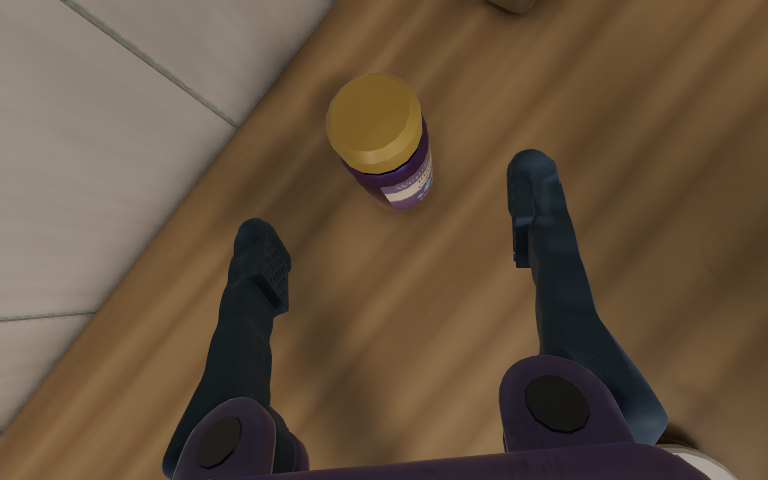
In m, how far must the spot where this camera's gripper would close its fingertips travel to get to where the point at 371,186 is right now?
0.066

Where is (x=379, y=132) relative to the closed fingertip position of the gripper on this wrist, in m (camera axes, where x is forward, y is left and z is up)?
(0.023, 0.004, 0.044)

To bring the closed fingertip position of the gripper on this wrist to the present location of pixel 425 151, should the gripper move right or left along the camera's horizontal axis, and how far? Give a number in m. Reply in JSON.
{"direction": "right", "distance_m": 0.024}

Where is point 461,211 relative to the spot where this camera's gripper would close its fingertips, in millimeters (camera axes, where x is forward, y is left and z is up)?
(126, -65, 12)

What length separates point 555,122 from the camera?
0.836 feet

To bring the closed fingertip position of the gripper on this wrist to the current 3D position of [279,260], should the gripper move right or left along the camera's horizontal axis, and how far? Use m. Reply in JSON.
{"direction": "left", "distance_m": 0.047}

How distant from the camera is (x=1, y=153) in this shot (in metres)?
0.196

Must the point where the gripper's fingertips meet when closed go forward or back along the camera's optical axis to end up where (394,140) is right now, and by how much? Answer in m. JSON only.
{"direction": "forward", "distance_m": 0.020}

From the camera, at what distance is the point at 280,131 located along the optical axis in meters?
0.308

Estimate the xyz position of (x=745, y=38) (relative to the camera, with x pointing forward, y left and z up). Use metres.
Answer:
(0.235, -0.280, 0.156)

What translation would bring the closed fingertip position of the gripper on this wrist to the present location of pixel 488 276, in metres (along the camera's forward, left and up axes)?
(0.114, -0.084, -0.042)

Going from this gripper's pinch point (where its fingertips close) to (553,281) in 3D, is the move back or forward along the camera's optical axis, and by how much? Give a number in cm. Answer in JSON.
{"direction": "back", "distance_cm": 6.3}

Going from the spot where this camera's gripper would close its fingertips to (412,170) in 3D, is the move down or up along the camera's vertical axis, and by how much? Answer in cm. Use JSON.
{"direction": "up", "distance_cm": 3.0}

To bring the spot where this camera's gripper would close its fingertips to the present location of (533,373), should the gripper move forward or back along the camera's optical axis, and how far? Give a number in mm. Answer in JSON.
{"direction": "back", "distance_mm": 80}

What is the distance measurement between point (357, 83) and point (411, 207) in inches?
4.46

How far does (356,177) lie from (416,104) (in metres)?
0.056

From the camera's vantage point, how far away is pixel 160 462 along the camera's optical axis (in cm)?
28.6

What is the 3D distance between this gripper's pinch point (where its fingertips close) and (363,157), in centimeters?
4.2

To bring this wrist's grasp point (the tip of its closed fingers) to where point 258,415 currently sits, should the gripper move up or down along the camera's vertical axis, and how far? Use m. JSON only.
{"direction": "down", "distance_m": 0.049}

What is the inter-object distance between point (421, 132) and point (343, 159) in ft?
0.158
